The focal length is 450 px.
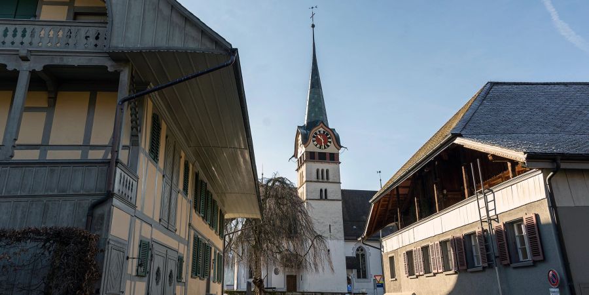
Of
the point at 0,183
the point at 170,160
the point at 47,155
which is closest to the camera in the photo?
the point at 0,183

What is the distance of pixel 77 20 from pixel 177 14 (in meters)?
2.41

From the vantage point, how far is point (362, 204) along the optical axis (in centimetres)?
6912

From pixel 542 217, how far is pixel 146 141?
9.32 metres

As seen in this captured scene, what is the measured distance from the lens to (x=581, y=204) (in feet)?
34.0

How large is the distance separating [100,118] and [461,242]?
450 inches

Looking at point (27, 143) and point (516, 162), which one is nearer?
point (27, 143)

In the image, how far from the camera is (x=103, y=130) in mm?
9539

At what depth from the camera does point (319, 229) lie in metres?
60.6

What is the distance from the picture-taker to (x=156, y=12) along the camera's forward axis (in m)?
9.04

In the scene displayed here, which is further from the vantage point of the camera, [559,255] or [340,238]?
[340,238]

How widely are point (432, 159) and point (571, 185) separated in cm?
557

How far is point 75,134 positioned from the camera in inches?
372

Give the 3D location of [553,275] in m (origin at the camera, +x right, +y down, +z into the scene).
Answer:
(5.79, 2.86, 9.98)

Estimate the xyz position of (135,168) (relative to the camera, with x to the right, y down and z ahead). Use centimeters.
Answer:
(-325, 42, 915)

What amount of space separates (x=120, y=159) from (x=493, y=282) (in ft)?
34.7

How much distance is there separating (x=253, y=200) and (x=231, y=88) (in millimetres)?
12428

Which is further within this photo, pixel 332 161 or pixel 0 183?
pixel 332 161

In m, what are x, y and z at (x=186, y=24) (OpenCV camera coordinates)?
(-2.14, -2.43, 8.87)

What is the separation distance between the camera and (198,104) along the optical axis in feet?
37.1

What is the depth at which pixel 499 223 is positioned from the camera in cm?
1241

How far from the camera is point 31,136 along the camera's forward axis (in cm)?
941

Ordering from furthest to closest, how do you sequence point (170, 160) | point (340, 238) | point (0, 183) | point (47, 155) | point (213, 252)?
point (340, 238) > point (213, 252) > point (170, 160) > point (47, 155) > point (0, 183)
